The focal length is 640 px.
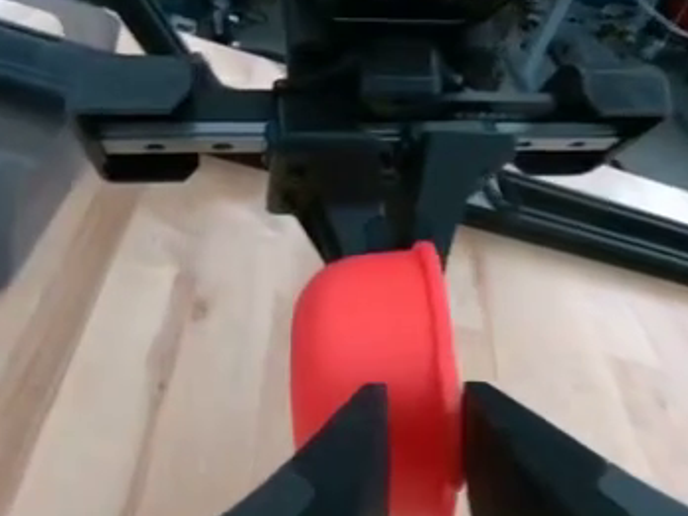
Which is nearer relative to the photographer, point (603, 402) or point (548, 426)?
point (548, 426)

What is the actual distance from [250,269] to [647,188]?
442 mm

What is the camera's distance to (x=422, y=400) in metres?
0.105

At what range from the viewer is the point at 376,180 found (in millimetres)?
196

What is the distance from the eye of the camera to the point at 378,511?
7.6 cm

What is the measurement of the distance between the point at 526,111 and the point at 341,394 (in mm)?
137

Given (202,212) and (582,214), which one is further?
(582,214)

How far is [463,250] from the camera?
46.7cm

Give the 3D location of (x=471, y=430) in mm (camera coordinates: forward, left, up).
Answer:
(94, -19, -26)

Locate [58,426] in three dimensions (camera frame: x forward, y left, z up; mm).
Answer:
(274, 124, -73)

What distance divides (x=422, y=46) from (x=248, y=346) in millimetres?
198

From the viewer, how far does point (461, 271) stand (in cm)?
44.7

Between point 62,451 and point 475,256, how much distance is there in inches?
12.03

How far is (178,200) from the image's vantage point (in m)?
0.411

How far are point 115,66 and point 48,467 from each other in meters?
0.166

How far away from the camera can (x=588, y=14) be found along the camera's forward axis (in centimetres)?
345.1

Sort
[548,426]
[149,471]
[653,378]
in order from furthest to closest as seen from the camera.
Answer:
[653,378], [149,471], [548,426]

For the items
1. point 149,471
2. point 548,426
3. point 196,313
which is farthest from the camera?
point 196,313

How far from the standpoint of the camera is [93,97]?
0.614ft

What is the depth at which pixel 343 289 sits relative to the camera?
0.119 m

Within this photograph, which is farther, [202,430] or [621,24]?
[621,24]

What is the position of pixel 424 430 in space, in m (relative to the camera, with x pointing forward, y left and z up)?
(0.104, -0.013, -0.029)
